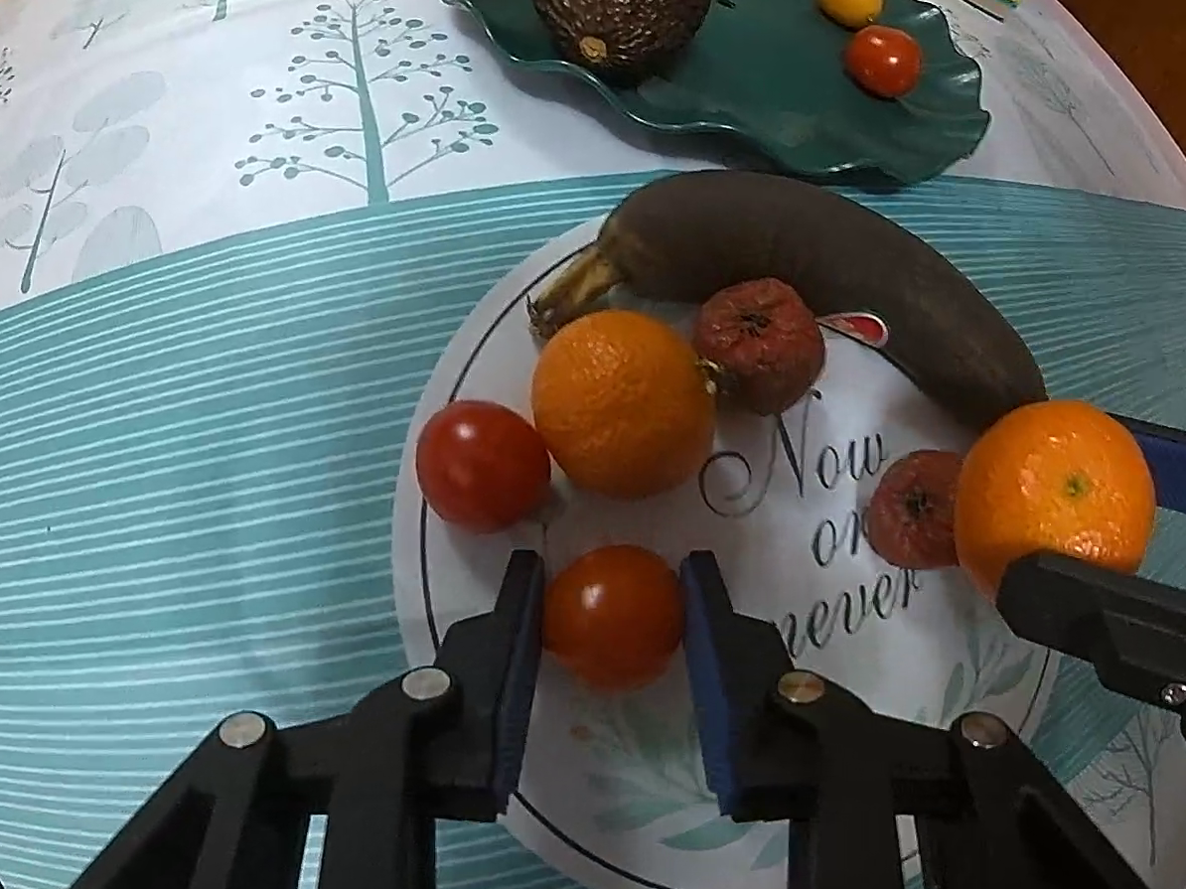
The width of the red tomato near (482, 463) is 1.0 in.
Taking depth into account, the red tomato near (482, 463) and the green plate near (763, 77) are 7.2 in apart.
